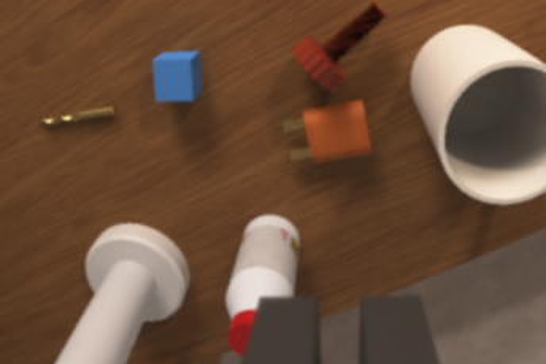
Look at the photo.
Question: With respect to the gripper, is the mug located on the left or on the right?
Answer: The lateral correction needed for the mug is to the right.

Question: Find the depth of the block.
Answer: The distance between the camera and the block comes out to 33.3 cm.

Question: What's the remaining forward stroke to the drill bit?
Answer: The approach-axis offset between the TCP and the drill bit is 28.5 cm.

